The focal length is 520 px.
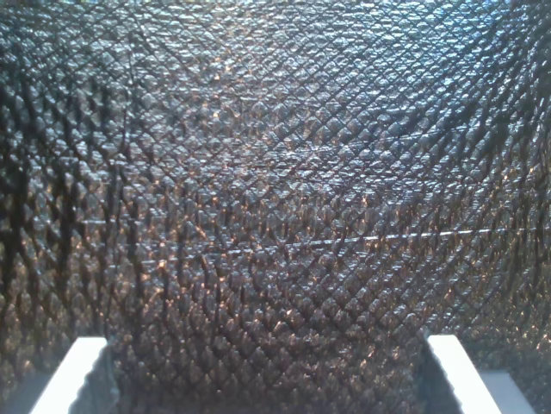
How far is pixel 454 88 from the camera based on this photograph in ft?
1.091

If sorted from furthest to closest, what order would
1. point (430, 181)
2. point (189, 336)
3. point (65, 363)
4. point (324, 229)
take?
point (430, 181)
point (324, 229)
point (189, 336)
point (65, 363)

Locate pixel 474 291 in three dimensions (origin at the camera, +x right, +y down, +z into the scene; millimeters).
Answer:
(108, 44, 288)

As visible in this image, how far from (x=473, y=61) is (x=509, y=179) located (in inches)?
3.26

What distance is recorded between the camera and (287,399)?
10.20 inches

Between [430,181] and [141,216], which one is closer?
[141,216]

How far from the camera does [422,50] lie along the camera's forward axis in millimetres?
338

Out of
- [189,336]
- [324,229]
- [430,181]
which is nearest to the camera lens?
[189,336]

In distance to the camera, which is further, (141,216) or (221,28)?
(221,28)

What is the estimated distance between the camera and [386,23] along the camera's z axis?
0.339 m

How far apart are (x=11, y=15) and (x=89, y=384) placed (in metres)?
0.273

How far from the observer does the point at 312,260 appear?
0.911ft

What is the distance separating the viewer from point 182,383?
25.4 centimetres

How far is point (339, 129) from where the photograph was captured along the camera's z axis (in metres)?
0.308

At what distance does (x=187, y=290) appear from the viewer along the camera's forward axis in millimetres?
264

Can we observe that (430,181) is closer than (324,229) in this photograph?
No

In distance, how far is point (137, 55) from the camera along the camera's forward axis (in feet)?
1.013

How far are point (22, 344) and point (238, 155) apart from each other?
142 mm

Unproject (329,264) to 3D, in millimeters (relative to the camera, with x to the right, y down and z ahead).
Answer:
(28, 28, 279)

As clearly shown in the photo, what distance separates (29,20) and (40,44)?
0.062ft

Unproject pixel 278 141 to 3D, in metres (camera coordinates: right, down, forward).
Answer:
(0.001, -0.039, 0.300)

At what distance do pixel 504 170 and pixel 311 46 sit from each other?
0.457ft

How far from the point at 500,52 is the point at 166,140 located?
226mm
